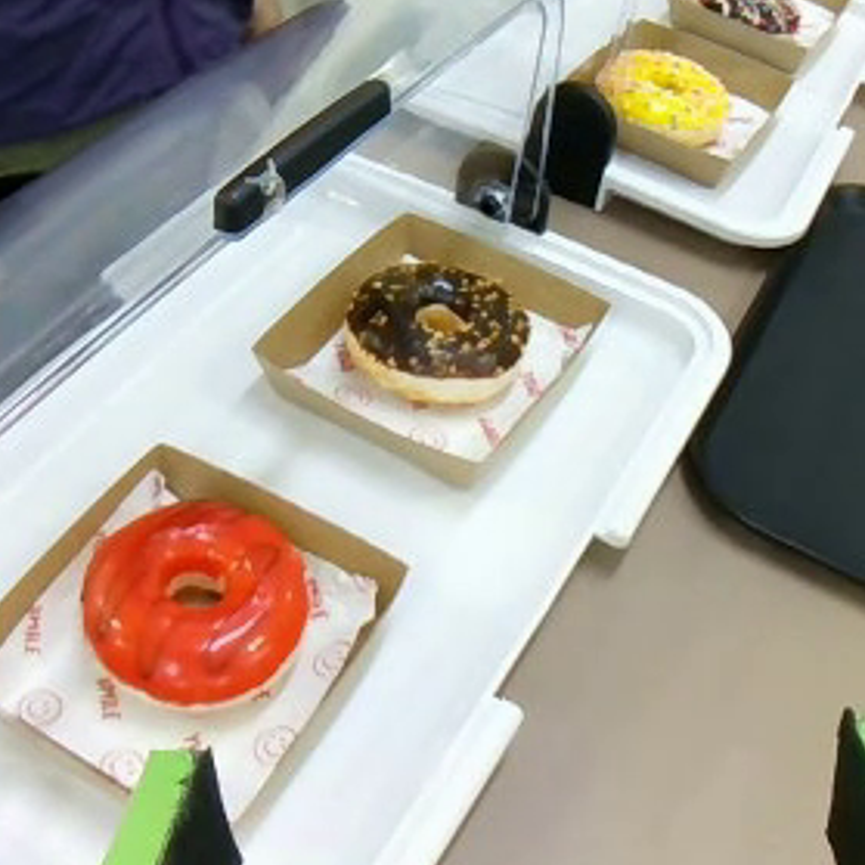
between the red-iced donut near <199, 603> and the square brown cardboard holder near <296, 339> which is further from camera

The square brown cardboard holder

Give your best guess for how wide the chocolate-iced donut near <432, 333> is.

3.5 inches

Quick one: depth of the chocolate-iced donut near <432, 333>?

22.0 inches

Judging by the image, how wide do you think the red-iced donut near <199, 603> is?

3.5 inches

